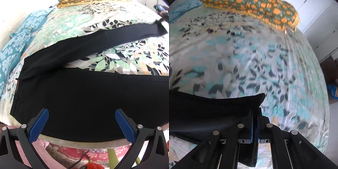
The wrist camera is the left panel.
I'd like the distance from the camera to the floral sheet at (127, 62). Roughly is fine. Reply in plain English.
From the viewpoint of this photo, the floral sheet at (127, 62) is 23cm away.
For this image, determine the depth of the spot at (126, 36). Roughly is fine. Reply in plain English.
Relative to the camera, the spot at (126, 36) sits at a depth of 25cm.
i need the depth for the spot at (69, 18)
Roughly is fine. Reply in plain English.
Looking through the camera, the spot at (69, 18) is about 45cm away.
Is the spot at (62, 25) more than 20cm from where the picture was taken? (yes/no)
yes
